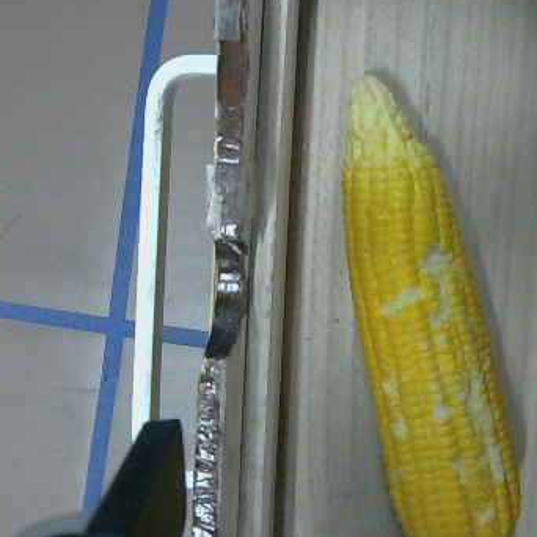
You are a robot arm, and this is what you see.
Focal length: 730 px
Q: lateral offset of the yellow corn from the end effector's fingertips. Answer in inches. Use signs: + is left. -0.7
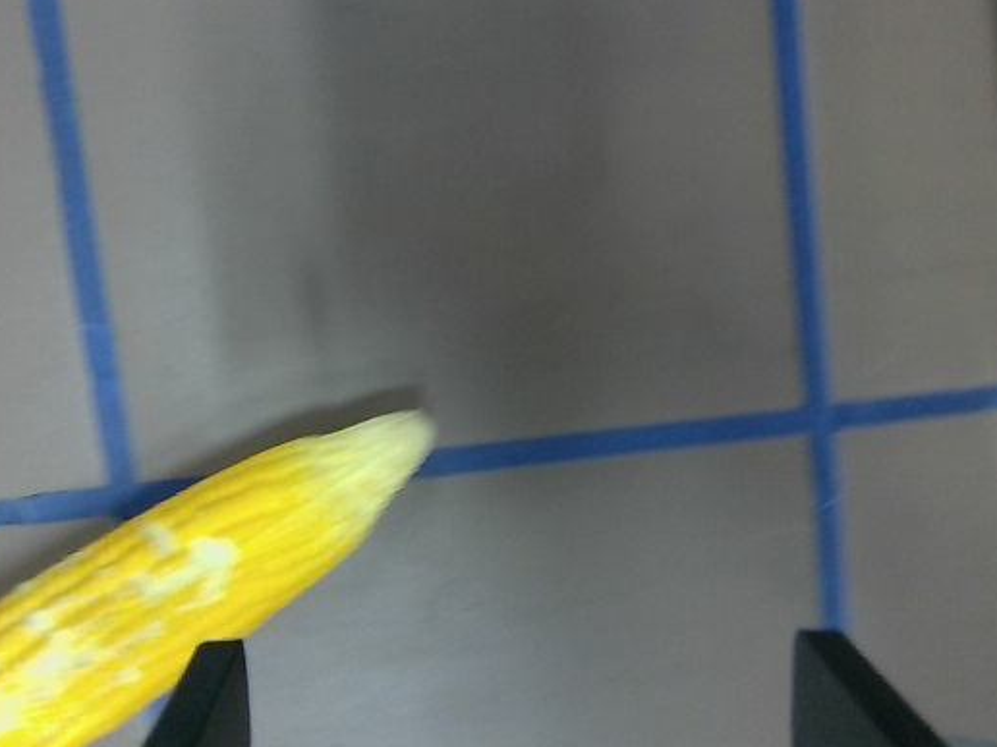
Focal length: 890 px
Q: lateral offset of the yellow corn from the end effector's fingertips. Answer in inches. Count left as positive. 4.7
